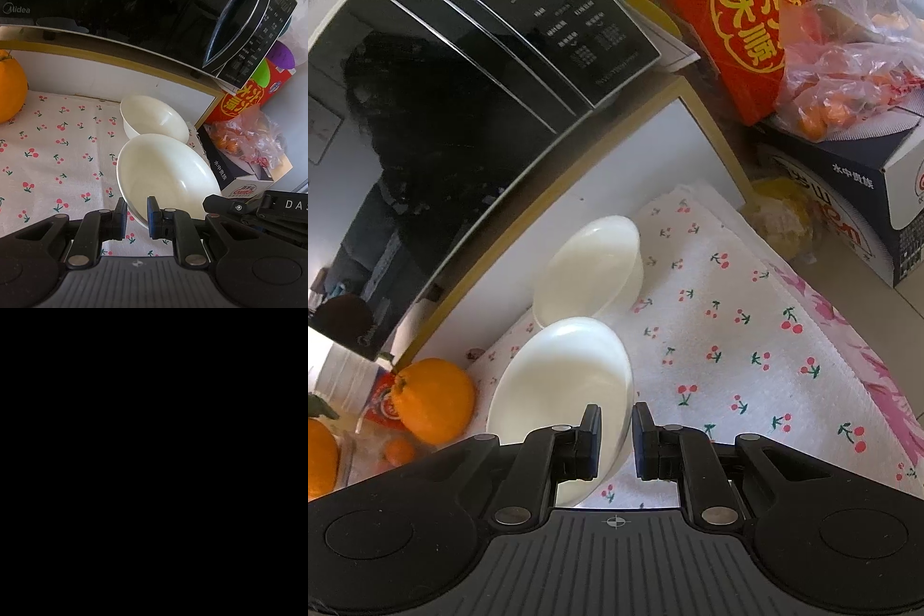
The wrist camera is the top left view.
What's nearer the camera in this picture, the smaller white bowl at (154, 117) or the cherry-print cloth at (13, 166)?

the cherry-print cloth

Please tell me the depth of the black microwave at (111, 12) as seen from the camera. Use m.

0.204 m

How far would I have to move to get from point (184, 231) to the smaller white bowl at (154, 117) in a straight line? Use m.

0.272 m

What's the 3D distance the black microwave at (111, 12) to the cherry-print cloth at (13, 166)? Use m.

0.228 m

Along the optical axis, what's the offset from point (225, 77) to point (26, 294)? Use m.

-0.295 m

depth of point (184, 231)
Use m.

0.081 m

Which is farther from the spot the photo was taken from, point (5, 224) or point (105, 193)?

point (105, 193)

